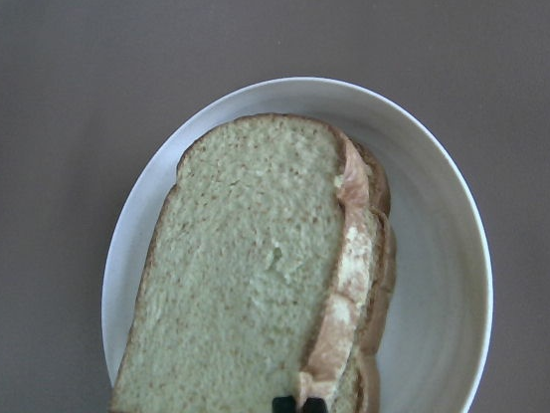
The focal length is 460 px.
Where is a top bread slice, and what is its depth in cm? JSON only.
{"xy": [236, 323], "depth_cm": 18.0}
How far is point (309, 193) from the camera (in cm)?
18.6
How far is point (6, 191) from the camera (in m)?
0.403
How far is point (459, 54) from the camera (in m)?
0.221
